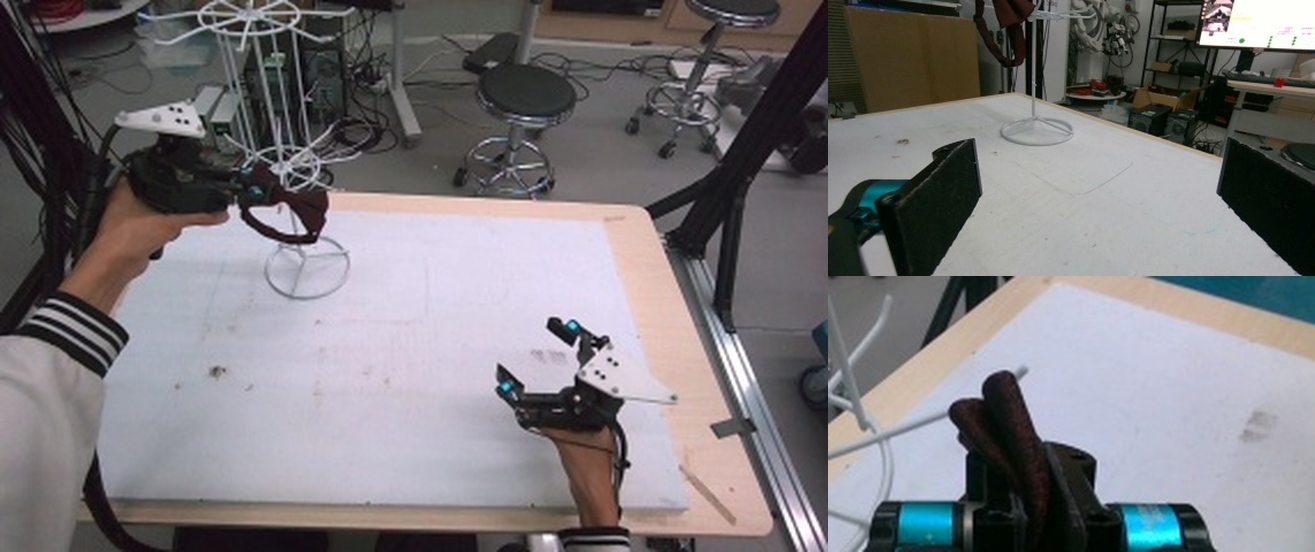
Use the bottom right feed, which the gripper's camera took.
[request] the camera and the spot at (1143, 495) more than 43 inches apart?
a: No
b: Yes
[reply] a: No
[request] Of the spot at (962, 525) and the spot at (1256, 543), which lies nearer to the camera?
a: the spot at (1256, 543)
b: the spot at (962, 525)
[reply] b: the spot at (962, 525)
[request] The spot at (1047, 279) — depth?
a: 28.8 inches
b: 20.1 inches
c: 58.8 inches
d: 41.1 inches
[reply] a: 28.8 inches
[request] In three-dimensional space, how far apart are the spot at (962, 525) and the spot at (1100, 323)?
a: 14.7 inches
b: 22.0 inches
[reply] b: 22.0 inches
